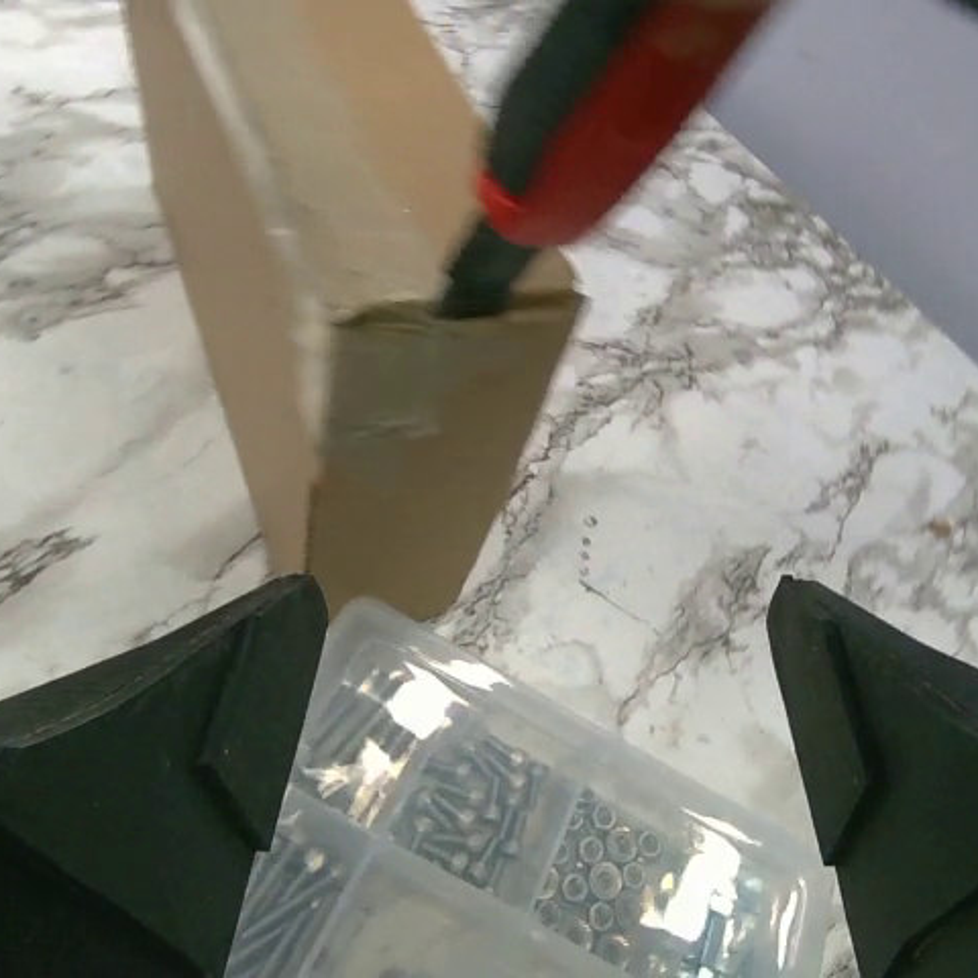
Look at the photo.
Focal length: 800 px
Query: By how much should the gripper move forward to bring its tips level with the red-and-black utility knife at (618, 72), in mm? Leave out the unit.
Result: 46
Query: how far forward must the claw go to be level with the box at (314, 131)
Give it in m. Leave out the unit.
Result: 0.102
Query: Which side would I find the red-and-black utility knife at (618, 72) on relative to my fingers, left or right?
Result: right
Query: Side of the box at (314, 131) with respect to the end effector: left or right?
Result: left
